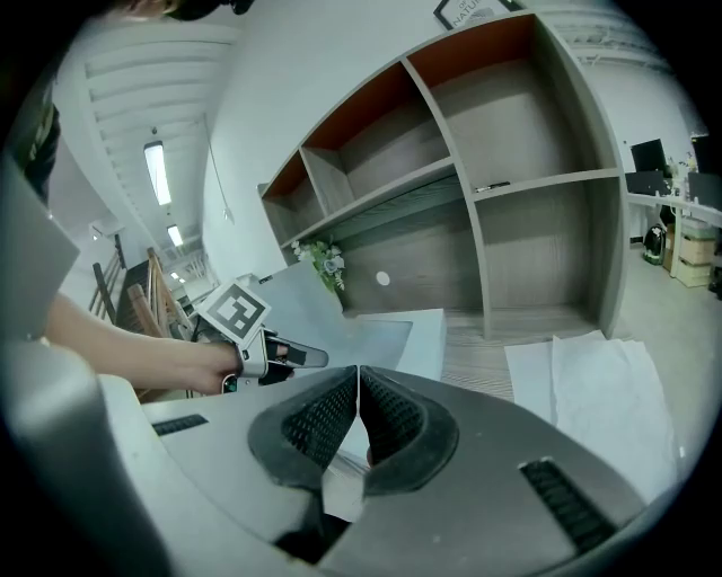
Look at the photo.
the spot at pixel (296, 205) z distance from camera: 25.2 in.
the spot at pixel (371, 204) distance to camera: 15.3 in.
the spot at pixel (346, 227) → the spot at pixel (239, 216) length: 43.8 in.
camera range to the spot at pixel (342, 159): 17.3 in.
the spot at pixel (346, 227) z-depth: 20.6 in.
